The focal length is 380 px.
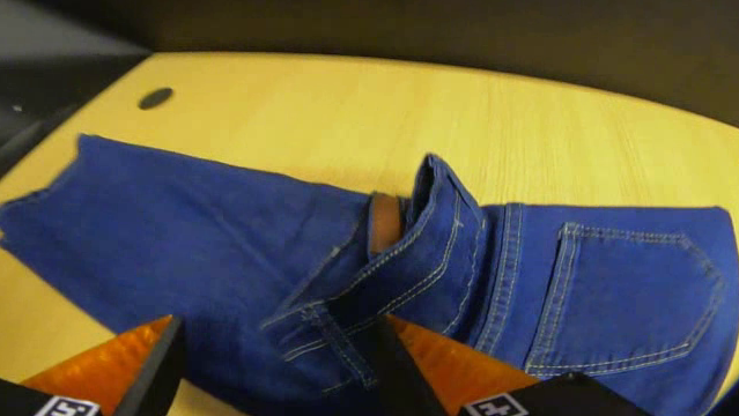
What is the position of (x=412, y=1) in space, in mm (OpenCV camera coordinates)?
(58, -233, 324)

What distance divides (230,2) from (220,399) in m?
0.470

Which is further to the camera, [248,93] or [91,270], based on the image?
[248,93]

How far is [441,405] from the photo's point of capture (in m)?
0.090

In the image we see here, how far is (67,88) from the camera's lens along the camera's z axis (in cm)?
58.8

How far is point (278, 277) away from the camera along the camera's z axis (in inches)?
9.19

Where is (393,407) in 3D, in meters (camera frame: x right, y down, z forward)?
(0.014, 0.082, 0.117)

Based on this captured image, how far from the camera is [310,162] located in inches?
12.66

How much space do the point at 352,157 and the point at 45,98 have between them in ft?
2.718

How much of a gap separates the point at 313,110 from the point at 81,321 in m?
0.316

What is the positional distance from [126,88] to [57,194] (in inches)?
10.74

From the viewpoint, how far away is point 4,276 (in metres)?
0.223

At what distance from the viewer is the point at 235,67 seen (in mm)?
445

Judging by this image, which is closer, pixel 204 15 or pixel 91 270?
pixel 91 270

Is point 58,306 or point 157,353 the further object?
point 58,306

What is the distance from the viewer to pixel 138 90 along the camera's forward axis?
0.443m

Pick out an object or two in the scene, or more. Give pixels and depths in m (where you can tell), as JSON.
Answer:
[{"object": "cuffs", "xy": [46, 203], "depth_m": 0.271}, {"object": "waist", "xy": [416, 238]}, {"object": "back pocket", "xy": [625, 283]}]

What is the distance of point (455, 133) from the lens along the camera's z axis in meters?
0.331
